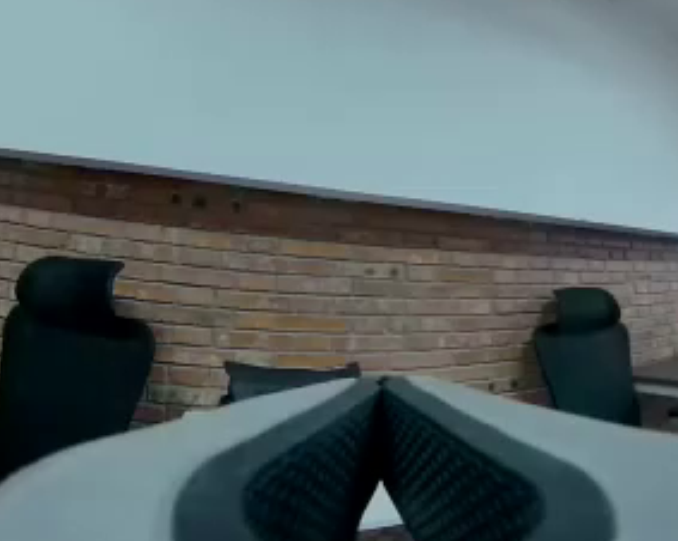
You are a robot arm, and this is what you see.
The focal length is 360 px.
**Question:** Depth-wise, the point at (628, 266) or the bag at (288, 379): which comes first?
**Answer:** The bag at (288, 379)

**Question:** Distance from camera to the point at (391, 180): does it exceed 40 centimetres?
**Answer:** Yes

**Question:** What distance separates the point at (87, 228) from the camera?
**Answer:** 100.0 centimetres

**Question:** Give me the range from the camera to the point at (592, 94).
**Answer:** 136.8 centimetres

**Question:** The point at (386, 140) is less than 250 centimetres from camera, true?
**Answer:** Yes

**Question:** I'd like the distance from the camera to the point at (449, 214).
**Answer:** 126.7 centimetres

